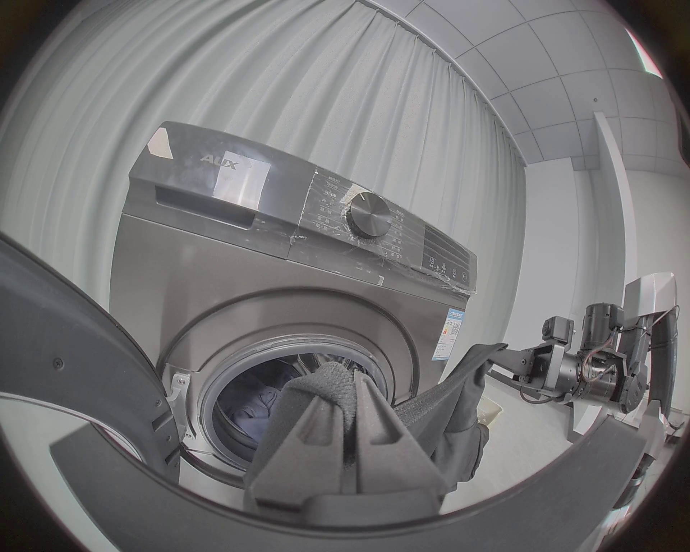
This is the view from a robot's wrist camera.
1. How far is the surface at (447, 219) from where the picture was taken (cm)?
105.0 centimeters
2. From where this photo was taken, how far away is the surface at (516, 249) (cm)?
164.9 centimeters
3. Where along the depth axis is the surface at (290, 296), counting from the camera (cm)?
21.9 centimeters
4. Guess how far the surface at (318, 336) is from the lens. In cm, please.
24.2 centimeters
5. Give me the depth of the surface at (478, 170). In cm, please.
118.6 centimeters
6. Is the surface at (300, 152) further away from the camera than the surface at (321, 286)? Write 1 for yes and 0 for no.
1
